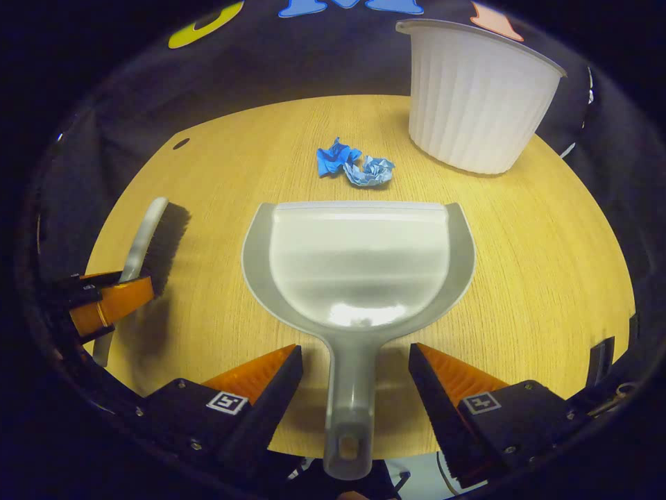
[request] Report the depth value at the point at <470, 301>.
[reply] 16.7cm
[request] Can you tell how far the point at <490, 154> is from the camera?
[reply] 19.9cm
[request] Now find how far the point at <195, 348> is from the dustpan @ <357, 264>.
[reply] 19.2cm
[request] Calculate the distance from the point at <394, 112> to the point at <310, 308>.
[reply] 42.3cm
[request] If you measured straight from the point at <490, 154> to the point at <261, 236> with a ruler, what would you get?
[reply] 28.6cm
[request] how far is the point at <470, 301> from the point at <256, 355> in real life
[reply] 20.0cm
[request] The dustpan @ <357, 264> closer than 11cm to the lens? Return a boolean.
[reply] false
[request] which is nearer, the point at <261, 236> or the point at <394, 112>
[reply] the point at <261, 236>
